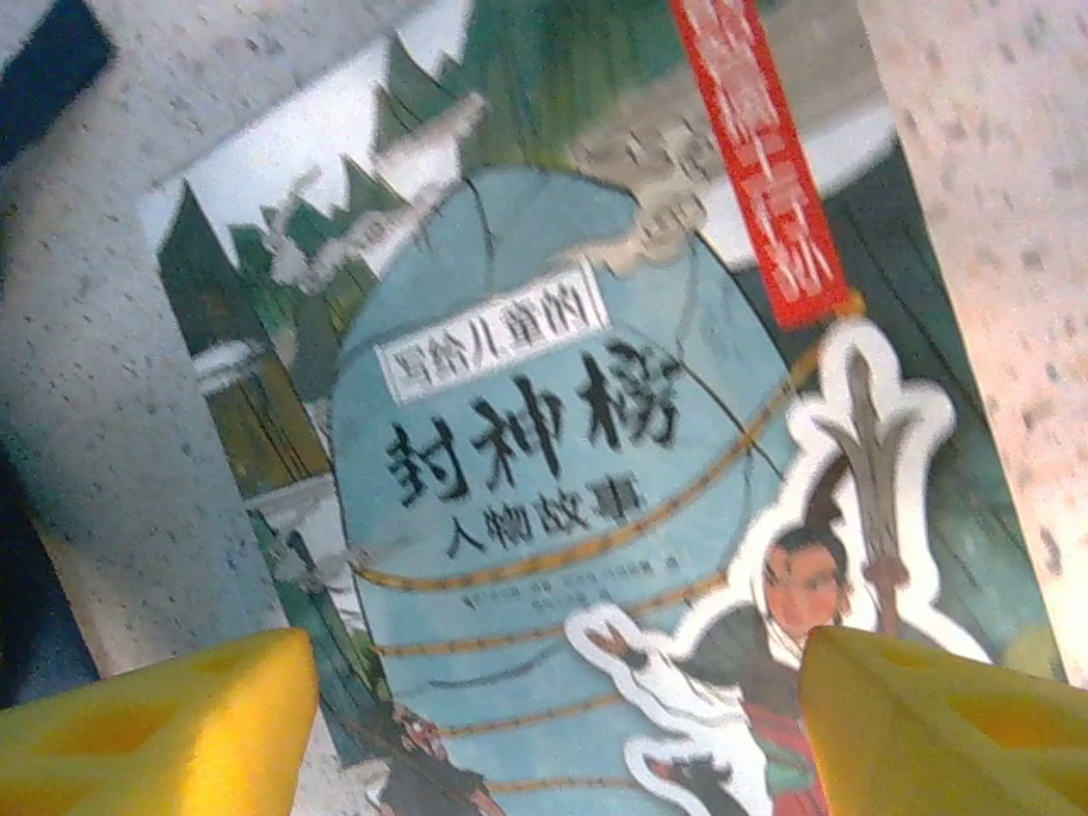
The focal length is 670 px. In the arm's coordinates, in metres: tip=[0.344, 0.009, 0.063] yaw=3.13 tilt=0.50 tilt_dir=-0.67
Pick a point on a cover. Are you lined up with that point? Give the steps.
Cover: pixel (544, 442)
Spot straight below the gripper: (656, 540)
Error right in the image ≈ -0.025 m
Error up in the image ≈ 0.020 m
Image right, in the arm's axes = (cos(yaw), sin(yaw)) = (cos(3.13), sin(3.13)) = (-1.000, 0.012)
Image up, in the arm's axes = (-sin(yaw), cos(yaw)) = (-0.012, -1.000)
Move = error right × image right + error up × image up = -0.025 × (-1.000, 0.012) + 0.020 × (-0.012, -1.000) = (0.025, -0.020) m
New position = tip + move = (0.344, 0.009) + (0.025, -0.020) = (0.369, -0.011) m
Distance to move = √(0.025² + (-0.020)²) = 0.032 m
Lined up (within 0.02 m)? 0.032 ≥ 0.02, so no
